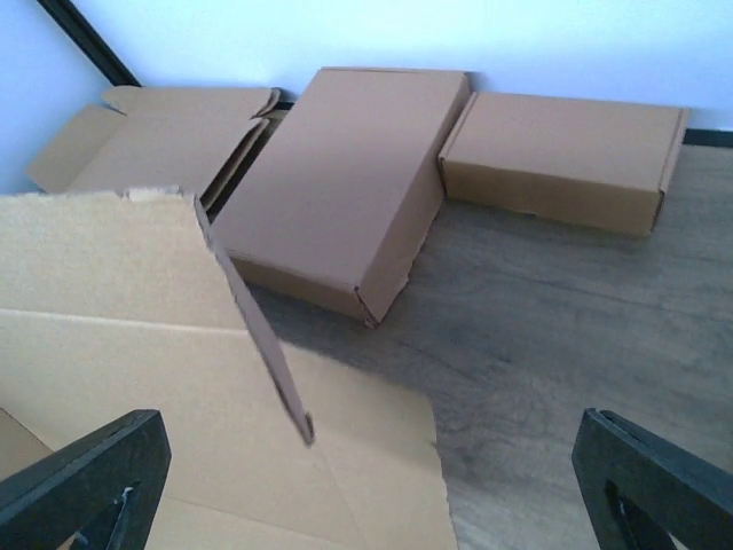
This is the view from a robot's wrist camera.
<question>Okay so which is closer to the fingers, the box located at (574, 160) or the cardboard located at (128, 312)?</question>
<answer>the cardboard</answer>
